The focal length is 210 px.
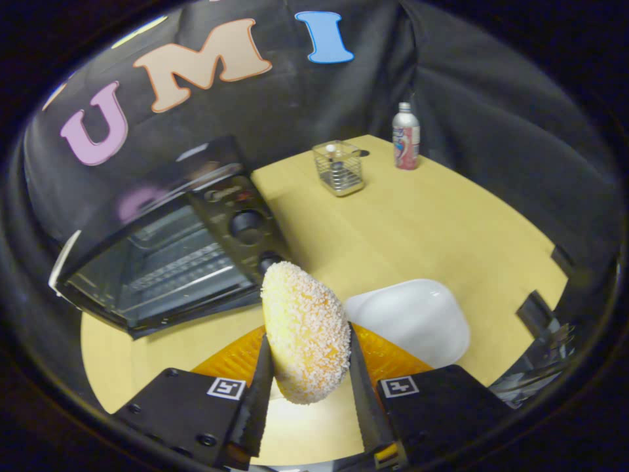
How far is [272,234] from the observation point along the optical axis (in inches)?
8.44

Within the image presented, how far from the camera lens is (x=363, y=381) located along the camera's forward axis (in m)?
0.068

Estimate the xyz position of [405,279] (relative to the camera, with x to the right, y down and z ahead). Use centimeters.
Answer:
(12.8, 6.9, 27.5)

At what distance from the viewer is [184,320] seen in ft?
0.814

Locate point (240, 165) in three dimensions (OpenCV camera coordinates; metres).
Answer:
(-0.063, -0.069, 0.166)

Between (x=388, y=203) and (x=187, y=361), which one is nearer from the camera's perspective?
(x=187, y=361)

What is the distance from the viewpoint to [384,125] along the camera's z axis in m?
0.691

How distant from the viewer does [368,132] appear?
69.9 cm

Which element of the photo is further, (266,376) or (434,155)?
(434,155)

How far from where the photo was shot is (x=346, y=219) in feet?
1.235

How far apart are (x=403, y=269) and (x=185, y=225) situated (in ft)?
1.361

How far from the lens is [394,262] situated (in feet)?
0.980

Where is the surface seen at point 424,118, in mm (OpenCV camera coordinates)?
(452, -566, 674)

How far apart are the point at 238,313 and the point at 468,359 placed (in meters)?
0.323

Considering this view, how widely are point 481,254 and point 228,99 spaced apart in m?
0.736

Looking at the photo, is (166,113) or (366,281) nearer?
(366,281)

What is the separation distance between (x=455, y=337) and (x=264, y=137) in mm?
714

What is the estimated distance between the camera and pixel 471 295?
0.233 meters

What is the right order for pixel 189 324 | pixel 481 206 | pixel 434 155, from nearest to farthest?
pixel 189 324, pixel 481 206, pixel 434 155

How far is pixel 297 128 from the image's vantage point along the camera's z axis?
609 mm

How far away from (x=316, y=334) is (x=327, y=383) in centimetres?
3.3

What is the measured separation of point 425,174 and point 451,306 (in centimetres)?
37.9

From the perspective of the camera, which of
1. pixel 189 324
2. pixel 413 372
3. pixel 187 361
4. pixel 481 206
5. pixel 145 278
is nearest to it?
pixel 413 372
